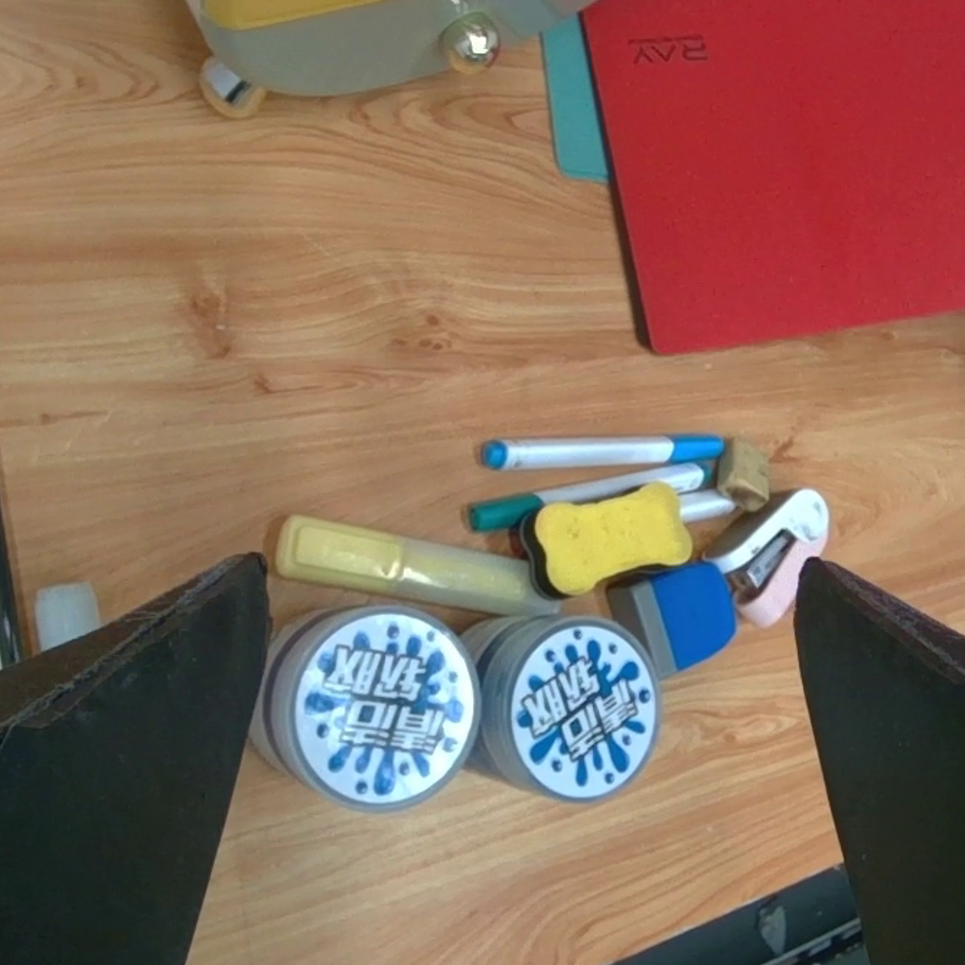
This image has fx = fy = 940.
Give the along-axis distance from the fingertip plane to the red folder.
Roughly 37.1 centimeters.
Which way should the end effector shift to line up with the red folder, left or right?
Right.
